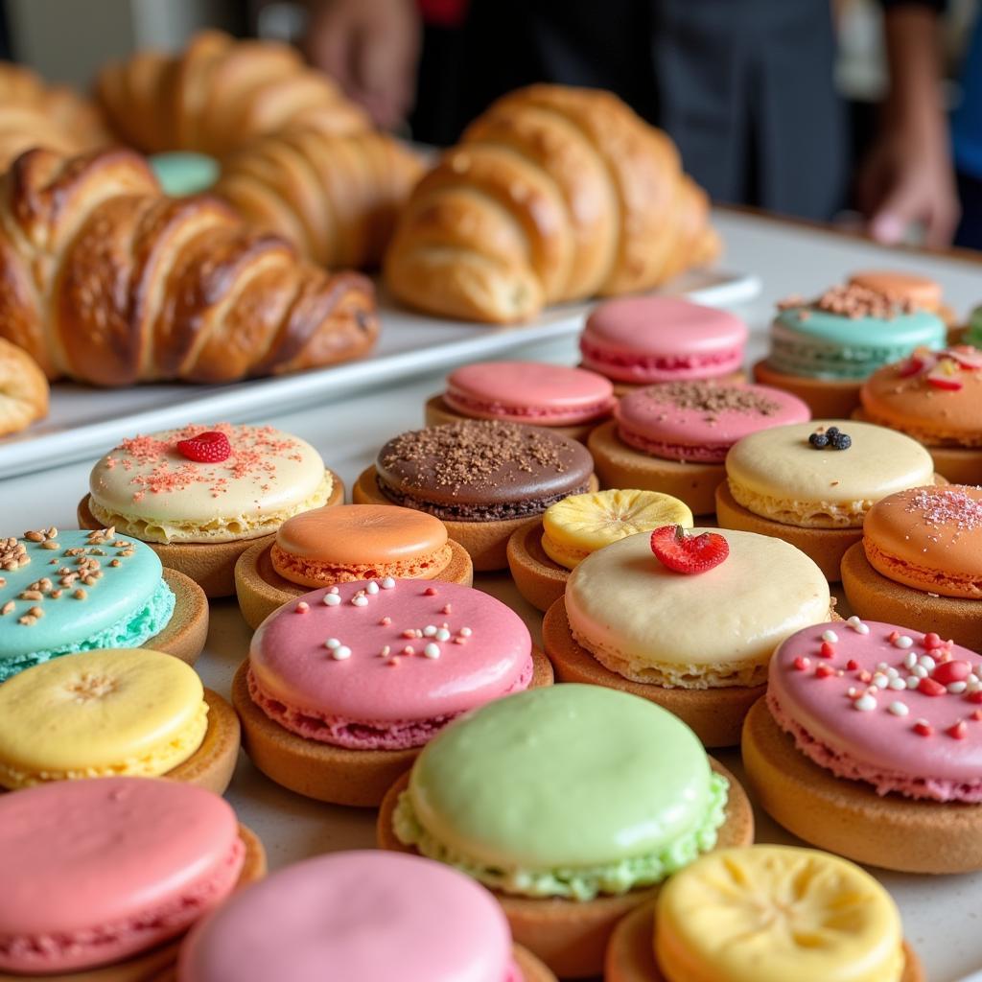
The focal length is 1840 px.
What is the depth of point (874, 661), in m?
0.336
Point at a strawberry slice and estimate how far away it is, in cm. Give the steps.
Pixel: (689, 549)
Edge pixels: (651, 544), (728, 555)
Size in pixels = √((728 − 651)² + (555 − 544)²) = 78 px
Actual size ≈ 1.5 cm
Depth = focal length × actual size ÷ size in pixels = 1840 × 1.5 ÷ 78 = 35.4 cm
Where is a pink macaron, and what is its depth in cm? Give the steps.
Pixel: (701, 417)
Edge pixels: (619, 425), (807, 408)
Size in pixels = √((807 − 619)² + (425 − 408)²) = 189 px
Actual size ≈ 4.6 cm
Depth = focal length × actual size ÷ size in pixels = 1840 × 4.6 ÷ 189 = 44.8 cm
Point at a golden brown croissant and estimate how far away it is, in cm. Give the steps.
Pixel: (547, 209)
Edge pixels: (387, 250), (686, 176)
Size in pixels = √((686 − 387)² + (250 − 176)²) = 308 px
Actual size ≈ 9.5 cm
Depth = focal length × actual size ÷ size in pixels = 1840 × 9.5 ÷ 308 = 56.8 cm
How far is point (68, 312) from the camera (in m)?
0.494
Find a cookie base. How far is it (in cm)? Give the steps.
Pixel: (326, 758)
Edge pixels: (249, 758), (549, 684)
Size in pixels = √((549 − 249)² + (758 − 684)²) = 309 px
Actual size ≈ 5.6 cm
Depth = focal length × actual size ÷ size in pixels = 1840 × 5.6 ÷ 309 = 33.3 cm
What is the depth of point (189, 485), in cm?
40.0
